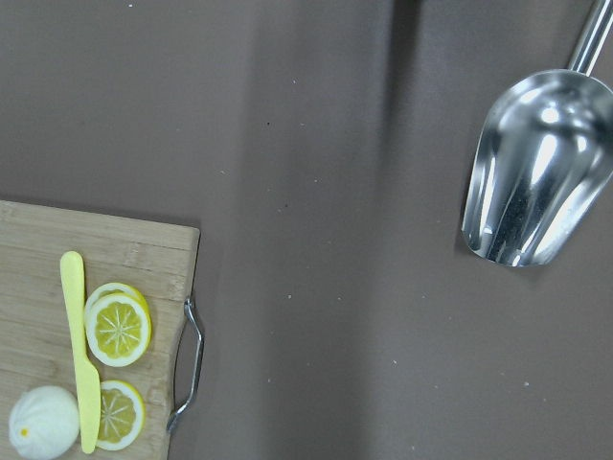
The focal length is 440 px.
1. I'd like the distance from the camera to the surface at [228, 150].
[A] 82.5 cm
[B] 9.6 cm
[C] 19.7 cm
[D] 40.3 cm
[D]
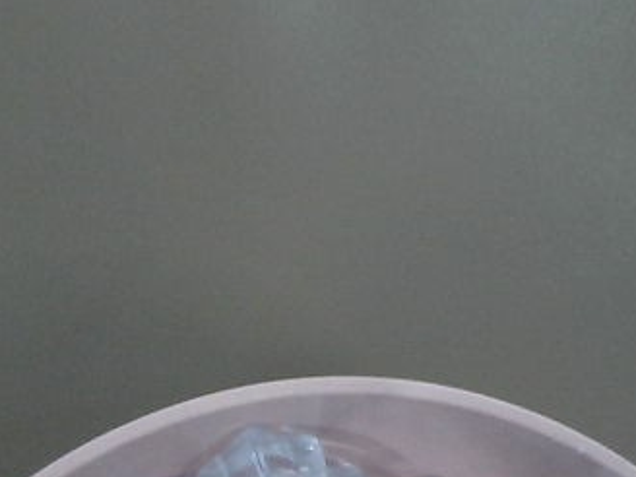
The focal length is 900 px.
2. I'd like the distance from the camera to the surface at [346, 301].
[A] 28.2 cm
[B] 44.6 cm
[A]
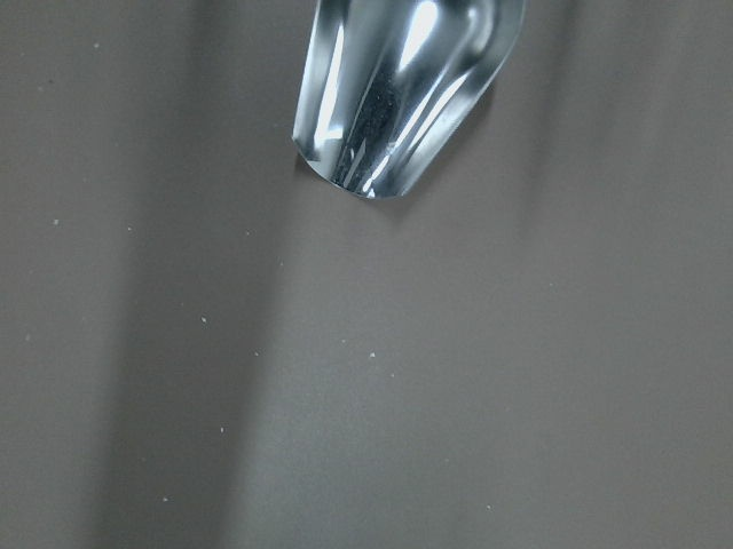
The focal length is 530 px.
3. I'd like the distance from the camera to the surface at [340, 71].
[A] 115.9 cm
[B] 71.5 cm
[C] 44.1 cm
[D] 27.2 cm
[D]
